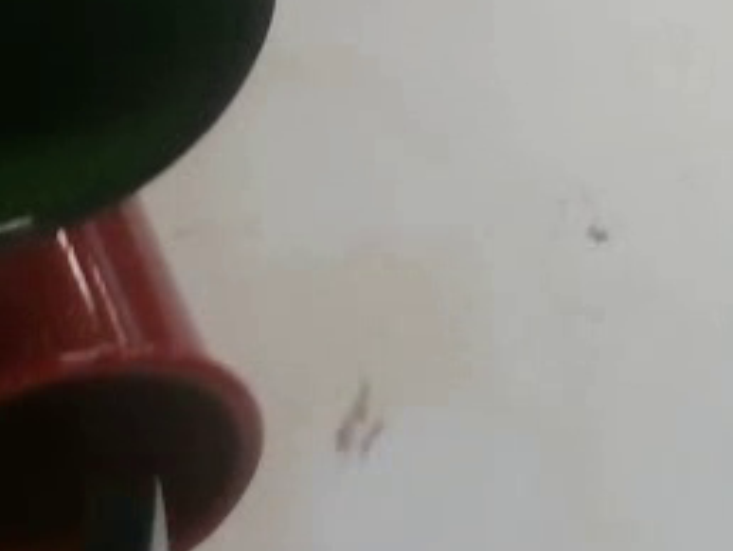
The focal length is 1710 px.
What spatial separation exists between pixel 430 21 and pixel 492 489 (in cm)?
17.4

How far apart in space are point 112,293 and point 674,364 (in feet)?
0.713

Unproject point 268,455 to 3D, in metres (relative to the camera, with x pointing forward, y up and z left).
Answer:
(0.484, -0.051, 0.028)

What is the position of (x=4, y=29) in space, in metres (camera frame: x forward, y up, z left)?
(0.316, 0.046, 0.068)

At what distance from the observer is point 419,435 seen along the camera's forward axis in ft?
1.623

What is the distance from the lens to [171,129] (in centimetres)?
29.9

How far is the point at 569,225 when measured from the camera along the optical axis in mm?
543

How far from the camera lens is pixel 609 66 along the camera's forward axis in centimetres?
58.1

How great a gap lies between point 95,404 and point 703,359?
0.190m

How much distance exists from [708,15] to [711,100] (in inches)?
1.50

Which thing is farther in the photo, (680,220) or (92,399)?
(680,220)

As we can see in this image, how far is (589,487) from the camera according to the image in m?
0.494

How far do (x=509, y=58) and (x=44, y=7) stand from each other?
0.931ft

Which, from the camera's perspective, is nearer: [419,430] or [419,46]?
[419,430]

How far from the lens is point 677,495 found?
496 millimetres

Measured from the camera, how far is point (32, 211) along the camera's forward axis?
293 mm

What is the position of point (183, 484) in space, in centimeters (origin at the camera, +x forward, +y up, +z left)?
(41.3, -5.0, 4.4)

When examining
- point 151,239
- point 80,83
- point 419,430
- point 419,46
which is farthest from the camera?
point 419,46

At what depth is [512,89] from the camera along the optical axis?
57.0cm

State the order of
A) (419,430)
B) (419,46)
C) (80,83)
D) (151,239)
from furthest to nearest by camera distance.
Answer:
(419,46), (419,430), (151,239), (80,83)

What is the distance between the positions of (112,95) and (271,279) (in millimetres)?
213

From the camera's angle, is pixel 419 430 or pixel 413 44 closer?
pixel 419 430

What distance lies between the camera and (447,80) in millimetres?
569
